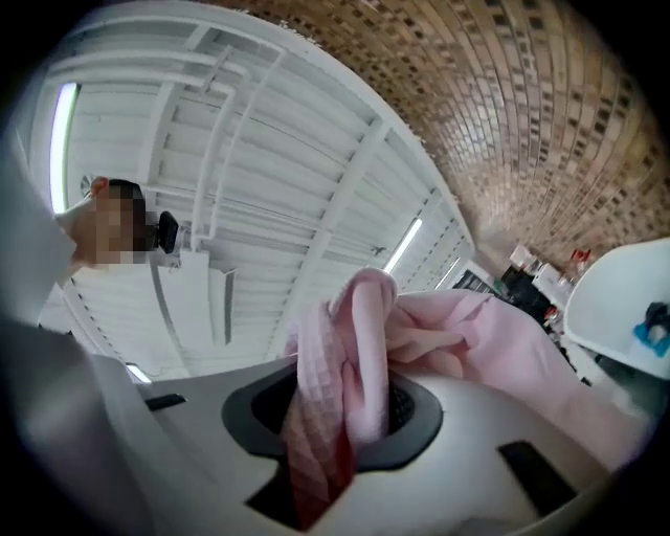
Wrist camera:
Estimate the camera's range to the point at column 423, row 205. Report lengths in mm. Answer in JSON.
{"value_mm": 2483}
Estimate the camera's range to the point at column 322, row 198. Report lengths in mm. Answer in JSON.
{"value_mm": 1679}
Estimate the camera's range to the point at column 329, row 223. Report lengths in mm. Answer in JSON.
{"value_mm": 1753}
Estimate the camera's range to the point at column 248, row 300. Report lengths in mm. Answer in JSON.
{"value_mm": 2078}
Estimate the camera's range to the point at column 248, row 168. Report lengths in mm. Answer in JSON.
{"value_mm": 1147}
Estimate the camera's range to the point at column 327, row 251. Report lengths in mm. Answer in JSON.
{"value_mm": 2208}
